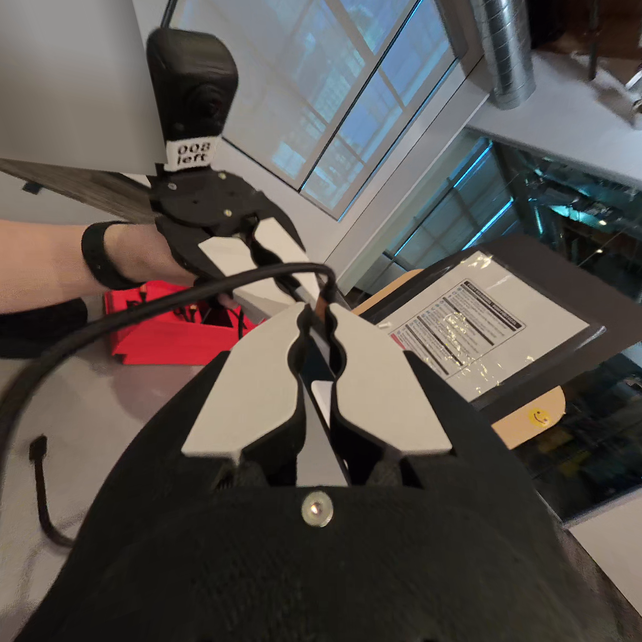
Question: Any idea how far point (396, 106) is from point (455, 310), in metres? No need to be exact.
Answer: approx. 3.44m

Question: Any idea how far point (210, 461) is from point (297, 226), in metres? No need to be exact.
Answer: approx. 3.51m

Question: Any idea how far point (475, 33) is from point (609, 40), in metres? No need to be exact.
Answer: approx. 1.10m

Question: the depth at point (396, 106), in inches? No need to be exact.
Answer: approx. 116in

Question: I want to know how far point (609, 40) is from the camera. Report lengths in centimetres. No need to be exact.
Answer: approx. 226cm

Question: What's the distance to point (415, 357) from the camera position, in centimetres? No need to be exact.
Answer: approx. 9cm

